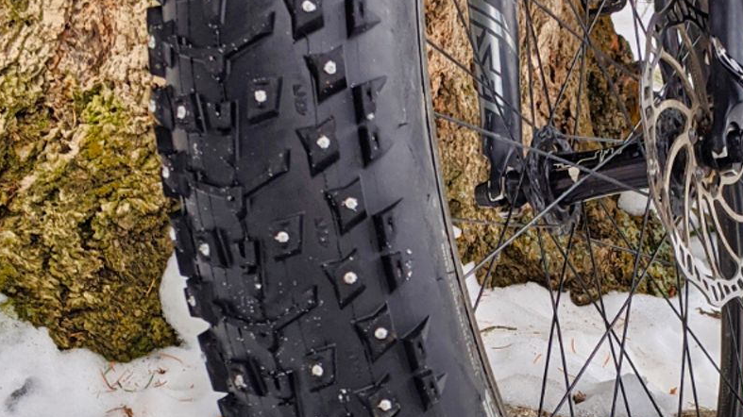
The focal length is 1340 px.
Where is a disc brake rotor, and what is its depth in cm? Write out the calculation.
Location: (681, 174)
Edge pixels: (662, 11), (729, 301)
Span in the image = √((729 − 662)² + (301 − 11)²) = 298 px
Actual span ≈ 16.0 cm
Depth = focal length × actual span / span in the image = 1340 × 16.0 / 298 = 71.9 cm
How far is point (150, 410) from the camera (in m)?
0.855
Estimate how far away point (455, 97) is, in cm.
107.4
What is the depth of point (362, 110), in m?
0.509
